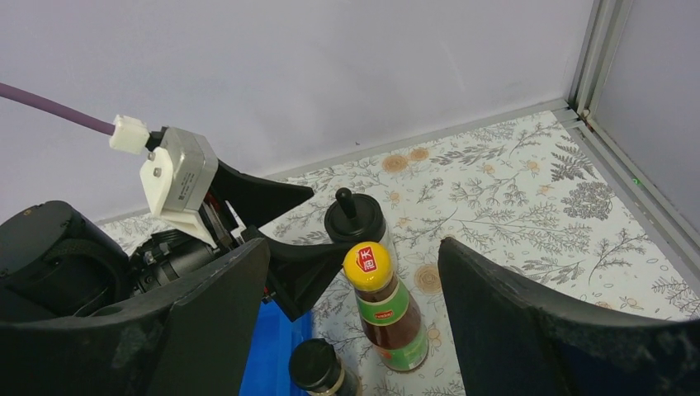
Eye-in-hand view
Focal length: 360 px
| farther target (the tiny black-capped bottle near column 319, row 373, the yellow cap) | The tiny black-capped bottle. |
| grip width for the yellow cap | 3 centimeters. |
